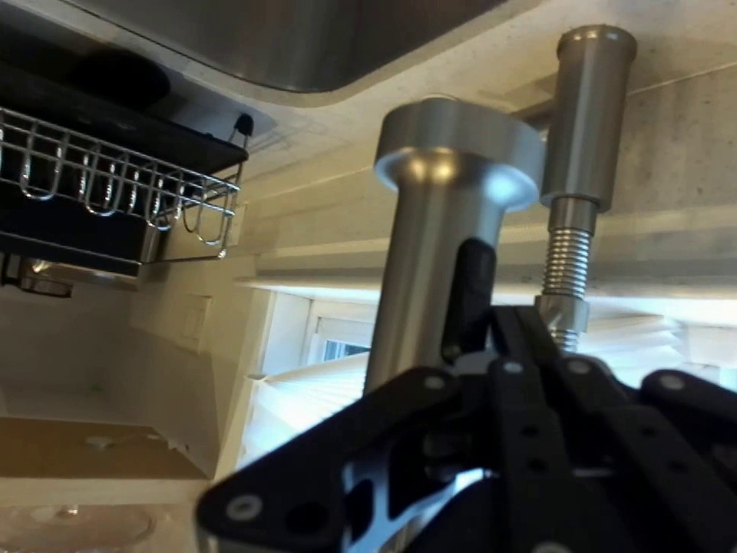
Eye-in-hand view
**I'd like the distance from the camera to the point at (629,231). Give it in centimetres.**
41.2 cm

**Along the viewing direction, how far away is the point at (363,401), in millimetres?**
113 mm

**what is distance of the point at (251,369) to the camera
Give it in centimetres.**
91.0 cm

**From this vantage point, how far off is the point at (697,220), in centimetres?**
37.4 cm

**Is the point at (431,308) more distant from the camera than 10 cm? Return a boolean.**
true

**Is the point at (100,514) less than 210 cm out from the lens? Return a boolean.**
true

